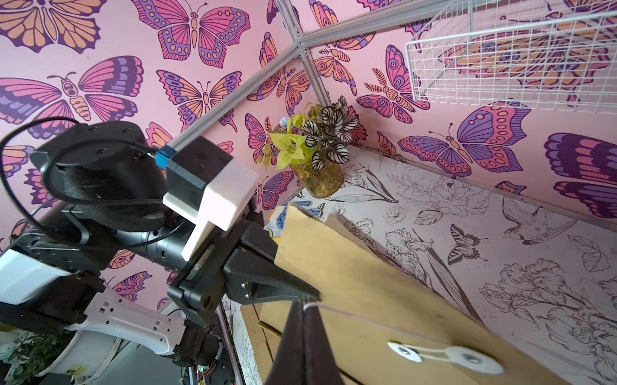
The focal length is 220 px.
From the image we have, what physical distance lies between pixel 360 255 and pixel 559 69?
0.461m

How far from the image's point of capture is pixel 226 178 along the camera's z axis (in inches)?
5.00

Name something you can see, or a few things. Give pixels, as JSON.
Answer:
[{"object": "thin white string", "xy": [353, 315]}]

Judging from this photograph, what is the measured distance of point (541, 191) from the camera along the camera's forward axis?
45.8 cm

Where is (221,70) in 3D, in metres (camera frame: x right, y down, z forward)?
(-0.246, -0.332, 0.652)

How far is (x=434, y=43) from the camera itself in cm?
43.4

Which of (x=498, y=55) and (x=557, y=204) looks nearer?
(x=498, y=55)

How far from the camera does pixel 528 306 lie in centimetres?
36.8

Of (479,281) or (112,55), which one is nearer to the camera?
(479,281)

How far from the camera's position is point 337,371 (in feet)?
0.199

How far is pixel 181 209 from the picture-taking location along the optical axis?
0.444ft

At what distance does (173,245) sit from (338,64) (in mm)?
681

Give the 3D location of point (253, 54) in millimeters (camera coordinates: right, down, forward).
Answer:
(-155, -395, 682)

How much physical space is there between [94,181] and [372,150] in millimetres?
788

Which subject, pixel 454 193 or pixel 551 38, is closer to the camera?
pixel 551 38

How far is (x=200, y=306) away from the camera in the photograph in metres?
0.154

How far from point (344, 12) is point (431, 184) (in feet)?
1.566

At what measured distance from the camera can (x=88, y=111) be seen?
0.535 metres
